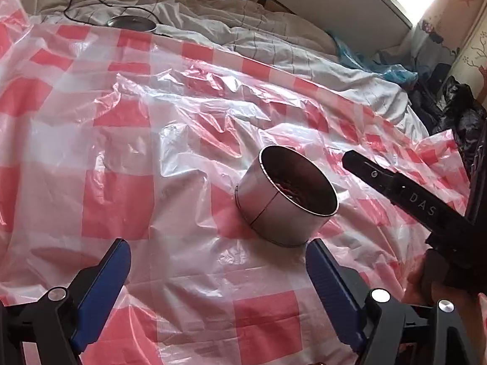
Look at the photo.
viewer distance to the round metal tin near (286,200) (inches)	8.4
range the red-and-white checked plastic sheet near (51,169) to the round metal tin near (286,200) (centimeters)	19.2
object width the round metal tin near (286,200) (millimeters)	89
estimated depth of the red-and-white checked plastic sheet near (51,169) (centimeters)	16.9
